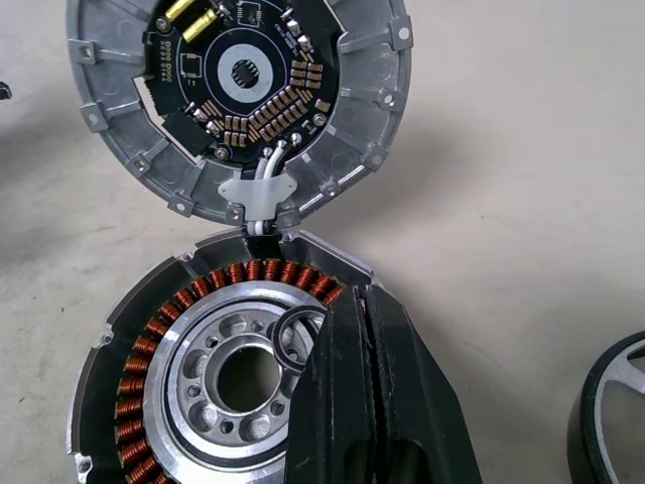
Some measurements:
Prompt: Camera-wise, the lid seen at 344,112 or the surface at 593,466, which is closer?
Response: the surface at 593,466

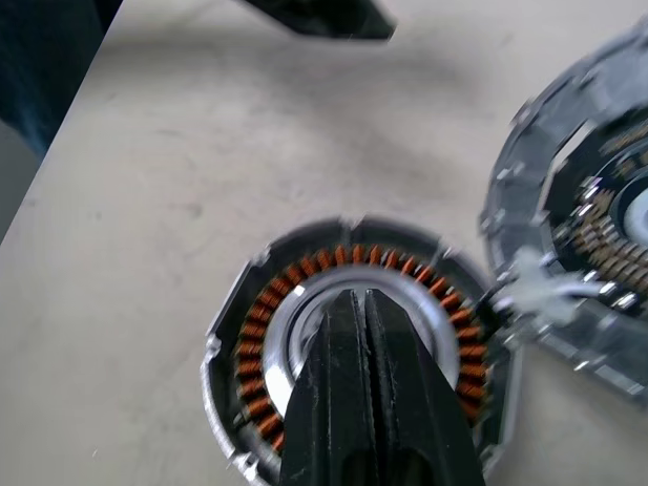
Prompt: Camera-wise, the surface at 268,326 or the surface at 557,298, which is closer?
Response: the surface at 557,298

